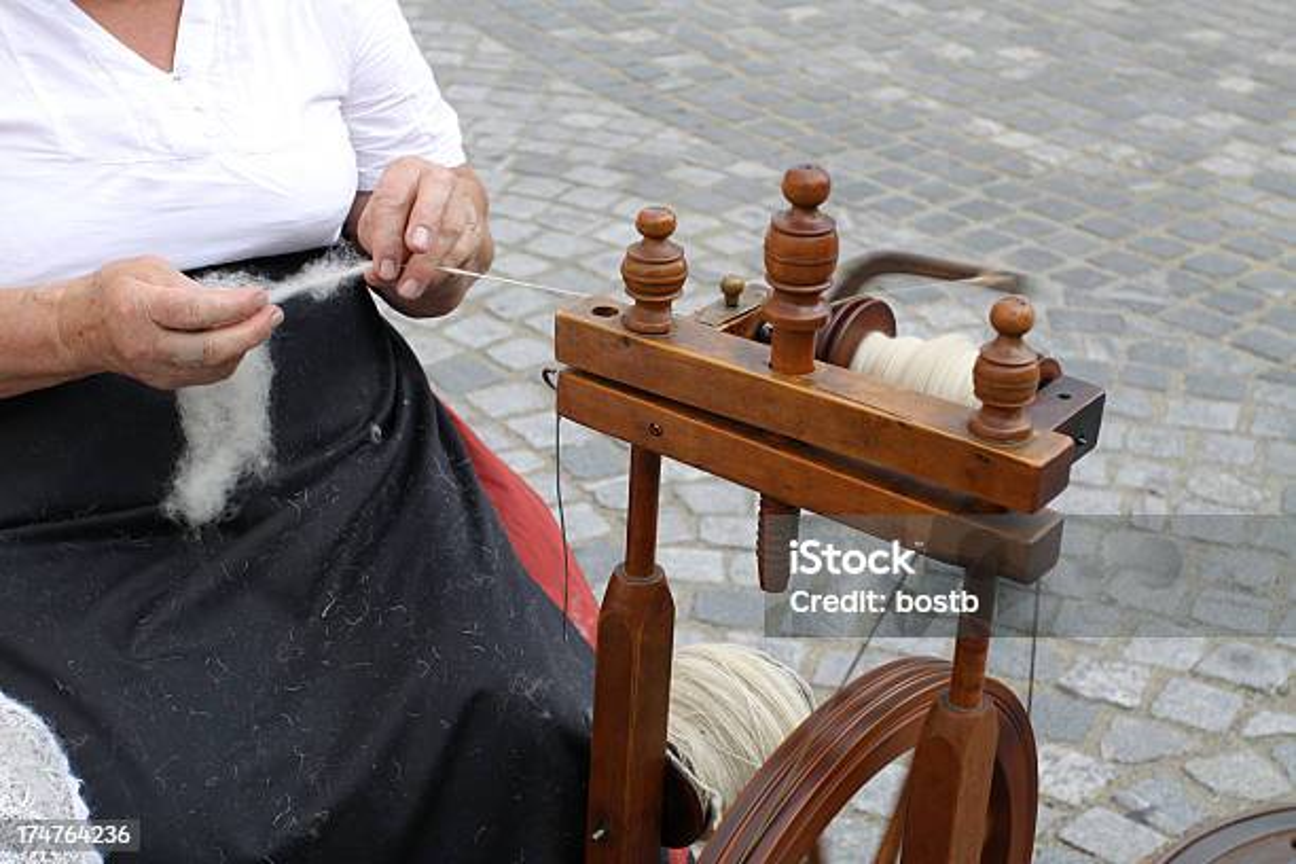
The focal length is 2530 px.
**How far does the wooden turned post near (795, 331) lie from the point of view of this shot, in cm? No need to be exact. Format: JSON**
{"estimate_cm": 143}

